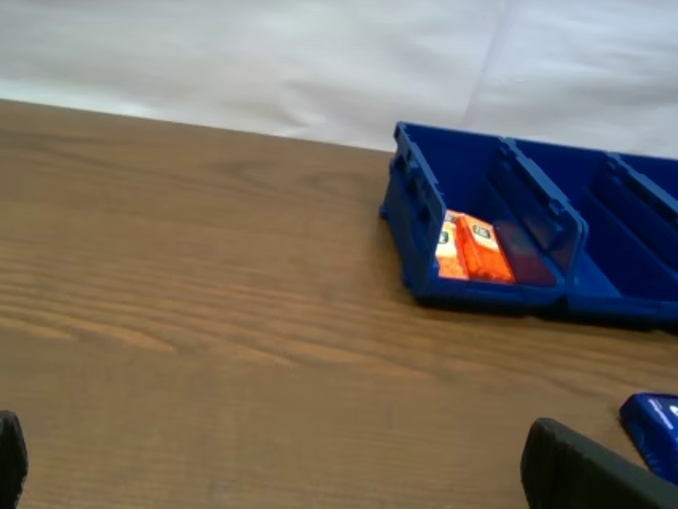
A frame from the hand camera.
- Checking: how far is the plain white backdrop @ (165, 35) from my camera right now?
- 523 millimetres or so.
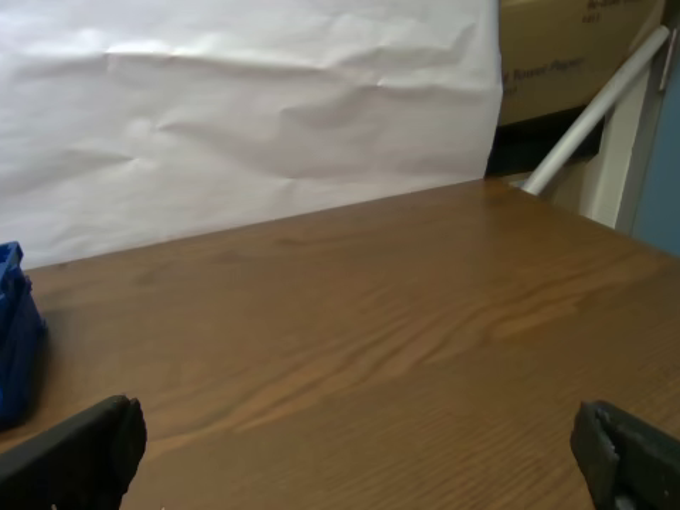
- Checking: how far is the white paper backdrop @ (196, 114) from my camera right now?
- 537 millimetres or so.
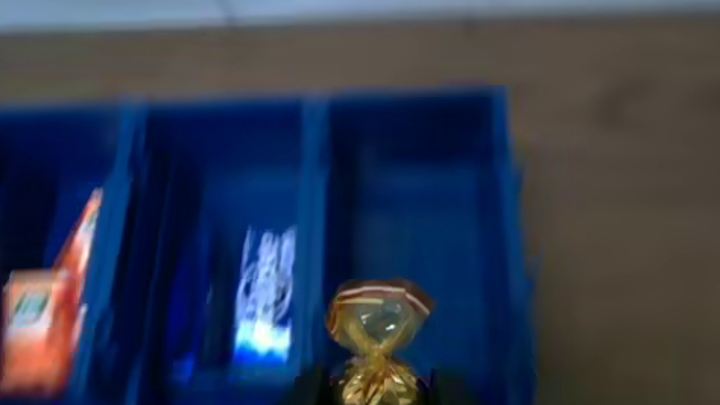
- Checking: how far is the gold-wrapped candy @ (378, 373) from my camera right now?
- 82 millimetres or so.
